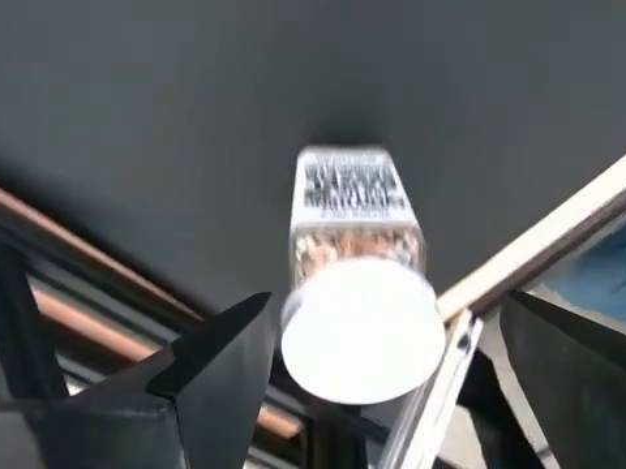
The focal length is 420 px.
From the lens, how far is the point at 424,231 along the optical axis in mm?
218

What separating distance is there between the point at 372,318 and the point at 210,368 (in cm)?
5.2

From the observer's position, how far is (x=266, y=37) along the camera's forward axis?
0.172 metres

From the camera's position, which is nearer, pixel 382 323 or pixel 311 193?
pixel 382 323

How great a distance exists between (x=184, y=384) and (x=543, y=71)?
0.616 feet

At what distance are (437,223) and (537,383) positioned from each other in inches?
5.42

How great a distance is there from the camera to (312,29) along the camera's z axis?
0.170 metres

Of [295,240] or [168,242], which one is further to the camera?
[168,242]

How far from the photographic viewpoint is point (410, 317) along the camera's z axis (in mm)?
113

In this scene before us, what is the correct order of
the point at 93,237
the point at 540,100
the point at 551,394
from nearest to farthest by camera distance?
the point at 551,394
the point at 540,100
the point at 93,237

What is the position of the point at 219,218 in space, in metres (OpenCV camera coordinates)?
(-0.046, -0.008, 0.216)

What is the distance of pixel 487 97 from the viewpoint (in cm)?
18.2

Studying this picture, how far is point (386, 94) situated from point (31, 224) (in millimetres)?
181

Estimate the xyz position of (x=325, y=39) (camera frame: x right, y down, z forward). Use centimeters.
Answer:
(0.5, -7.9, 17.2)

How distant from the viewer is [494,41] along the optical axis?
17.0 cm

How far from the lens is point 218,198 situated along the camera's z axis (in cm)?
21.1

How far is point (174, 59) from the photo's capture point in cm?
17.8

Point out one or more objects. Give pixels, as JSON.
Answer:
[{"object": "clear jar", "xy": [357, 306]}]
